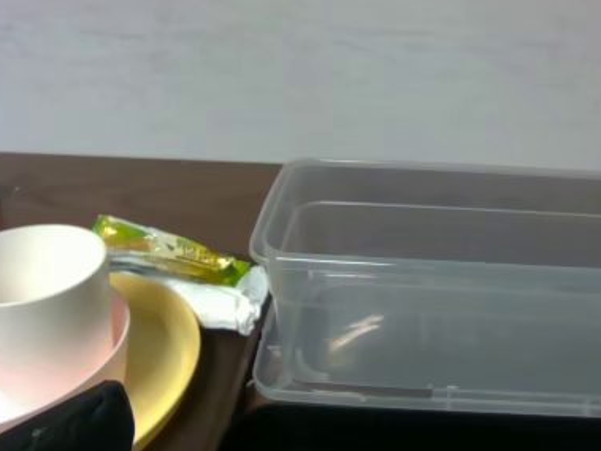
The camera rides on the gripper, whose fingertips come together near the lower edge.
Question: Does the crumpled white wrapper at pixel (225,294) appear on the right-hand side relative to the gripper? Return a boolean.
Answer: False

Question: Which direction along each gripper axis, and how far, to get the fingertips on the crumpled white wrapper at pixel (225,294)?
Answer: 10.4 centimetres left, 10.5 centimetres down, 22.7 centimetres forward

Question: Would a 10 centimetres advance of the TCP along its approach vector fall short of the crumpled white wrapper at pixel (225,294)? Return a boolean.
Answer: True

